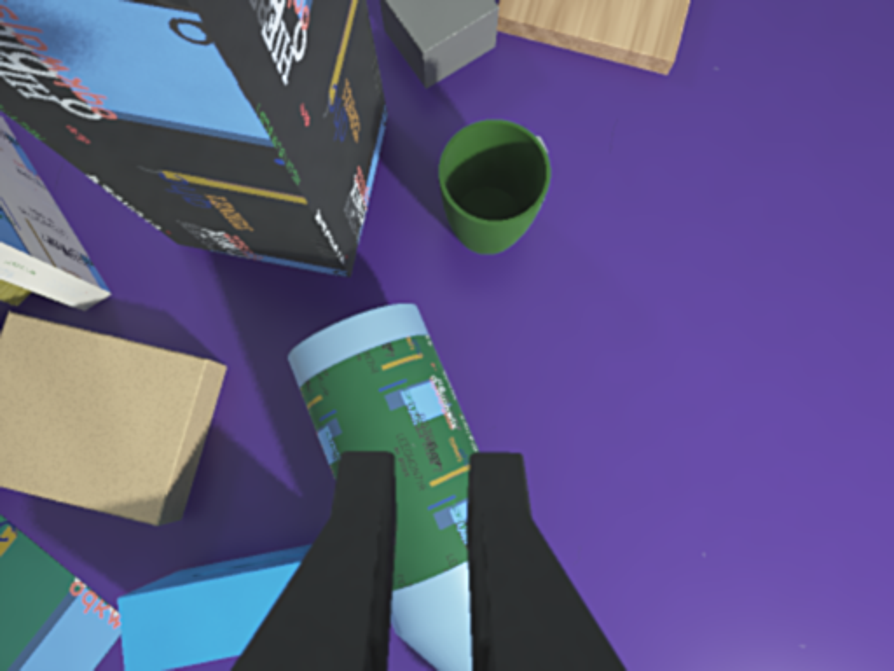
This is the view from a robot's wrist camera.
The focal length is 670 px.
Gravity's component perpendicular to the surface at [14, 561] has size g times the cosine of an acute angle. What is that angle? 0°
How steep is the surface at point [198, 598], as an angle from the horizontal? 0°
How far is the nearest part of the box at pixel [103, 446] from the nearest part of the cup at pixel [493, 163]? 12.9 centimetres
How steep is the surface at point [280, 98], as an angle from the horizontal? 90°
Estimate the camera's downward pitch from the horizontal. 80°
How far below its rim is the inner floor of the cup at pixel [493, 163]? 5.9 centimetres
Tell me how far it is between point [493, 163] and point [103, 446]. 22.3 centimetres
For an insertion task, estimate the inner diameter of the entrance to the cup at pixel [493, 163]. 4.4 centimetres
